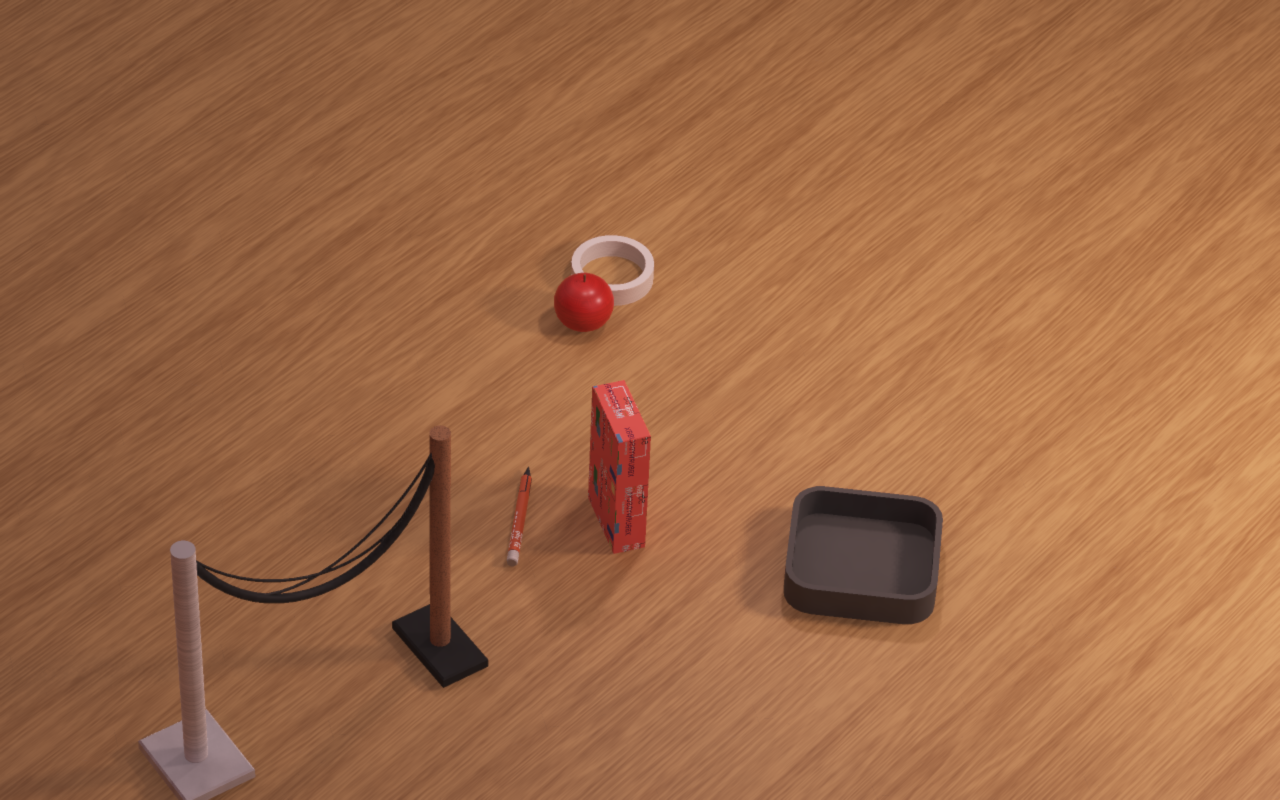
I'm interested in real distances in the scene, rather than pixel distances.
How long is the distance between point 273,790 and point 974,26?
1500mm

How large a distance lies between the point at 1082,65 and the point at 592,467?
3.257 ft

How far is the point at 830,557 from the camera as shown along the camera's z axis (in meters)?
4.172

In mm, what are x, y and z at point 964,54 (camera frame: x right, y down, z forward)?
(403, -429, 4811)

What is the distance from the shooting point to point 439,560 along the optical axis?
3952 millimetres

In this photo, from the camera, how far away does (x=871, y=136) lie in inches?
184.64

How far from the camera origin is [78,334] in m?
4.387

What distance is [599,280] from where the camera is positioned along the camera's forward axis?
4.396 m

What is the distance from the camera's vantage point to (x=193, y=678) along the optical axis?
12.559 ft

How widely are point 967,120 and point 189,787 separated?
1394 mm

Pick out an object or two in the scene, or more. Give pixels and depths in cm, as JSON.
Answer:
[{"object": "marker", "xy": [519, 518], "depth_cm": 418.5}]

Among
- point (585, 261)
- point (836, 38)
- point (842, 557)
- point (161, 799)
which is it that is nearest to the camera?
point (161, 799)

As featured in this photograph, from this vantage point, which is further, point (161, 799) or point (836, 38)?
point (836, 38)

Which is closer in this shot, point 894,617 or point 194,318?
point 894,617

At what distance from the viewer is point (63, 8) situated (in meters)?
4.812

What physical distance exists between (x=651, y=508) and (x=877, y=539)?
0.248 m

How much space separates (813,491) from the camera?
419.4 cm

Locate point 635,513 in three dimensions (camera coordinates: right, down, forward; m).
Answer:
(-0.005, 0.121, 4.135)
